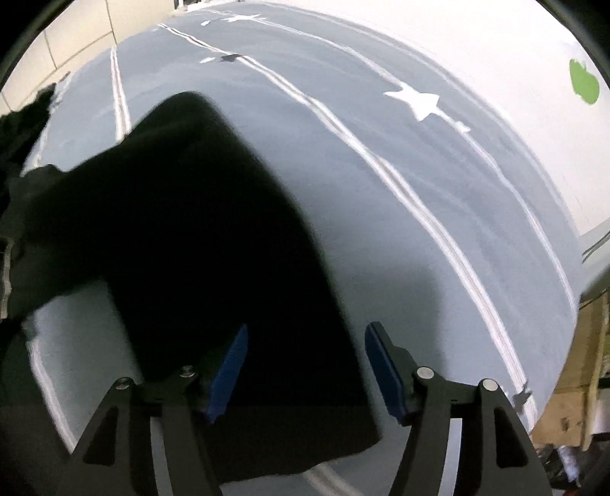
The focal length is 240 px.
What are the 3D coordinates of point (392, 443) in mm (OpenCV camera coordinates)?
(57, 115, 113)

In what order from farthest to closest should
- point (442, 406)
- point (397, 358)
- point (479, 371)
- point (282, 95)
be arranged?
point (282, 95)
point (479, 371)
point (397, 358)
point (442, 406)

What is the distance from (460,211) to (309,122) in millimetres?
160

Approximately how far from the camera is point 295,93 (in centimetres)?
20.3

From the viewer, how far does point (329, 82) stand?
219mm

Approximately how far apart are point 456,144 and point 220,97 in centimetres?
27.6

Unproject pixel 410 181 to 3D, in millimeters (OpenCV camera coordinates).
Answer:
(91, -73, 178)

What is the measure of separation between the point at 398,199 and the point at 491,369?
16.1cm

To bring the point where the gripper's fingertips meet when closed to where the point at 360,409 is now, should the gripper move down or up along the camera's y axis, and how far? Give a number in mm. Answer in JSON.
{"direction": "down", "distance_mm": 49}

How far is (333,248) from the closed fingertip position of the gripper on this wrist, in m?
0.06

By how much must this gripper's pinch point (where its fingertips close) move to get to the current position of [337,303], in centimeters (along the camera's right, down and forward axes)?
(1.9, -1.5, 0.9)

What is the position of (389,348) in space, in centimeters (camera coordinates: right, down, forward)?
(3.6, 3.4, 9.1)

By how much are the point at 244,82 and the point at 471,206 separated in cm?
28.0

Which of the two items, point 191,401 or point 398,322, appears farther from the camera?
point 398,322

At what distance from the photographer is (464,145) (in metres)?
0.22

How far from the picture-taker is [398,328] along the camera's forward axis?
138 mm

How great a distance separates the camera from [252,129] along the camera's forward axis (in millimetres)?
177

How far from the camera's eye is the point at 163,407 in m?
0.05

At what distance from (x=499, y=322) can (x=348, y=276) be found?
14.5 centimetres

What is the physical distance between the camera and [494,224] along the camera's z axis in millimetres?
180

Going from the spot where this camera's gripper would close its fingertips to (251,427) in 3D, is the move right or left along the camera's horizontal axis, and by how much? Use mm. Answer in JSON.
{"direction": "left", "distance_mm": 31}

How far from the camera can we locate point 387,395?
78mm

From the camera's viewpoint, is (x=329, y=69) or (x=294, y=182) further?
(x=329, y=69)

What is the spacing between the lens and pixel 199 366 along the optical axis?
7.8 centimetres

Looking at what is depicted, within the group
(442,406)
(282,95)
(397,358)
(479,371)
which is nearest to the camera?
(442,406)

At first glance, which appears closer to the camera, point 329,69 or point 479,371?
point 479,371

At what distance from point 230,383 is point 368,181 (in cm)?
16.4
